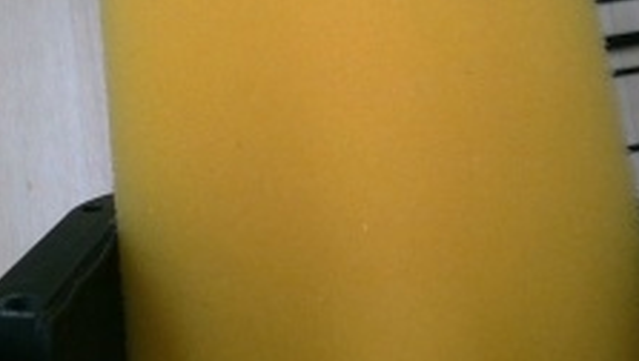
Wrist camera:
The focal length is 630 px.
what depth is the sponge at (379, 193) at
Use millimetres. A rough figure will do.
Answer:
77 mm or so.
How far away from the viewer does the surface at (442, 256) sit? Use millimetres. A rough figure will do.
Answer:
Estimated at 76 mm.
i need the depth for the surface at (233, 250)
Use millimetres. A rough figure will do.
Answer:
I'd say 76 mm.
The surface at (608, 113) is less than 100 mm from camera, true?
Answer:
Yep.
What depth does the camera see the surface at (173, 101) at? Use millimetres. A rough figure will do.
Answer:
Maybe 78 mm.
Does the surface at (202, 41) fall at a range of less than 40 mm from the camera?
Answer:
Nope.
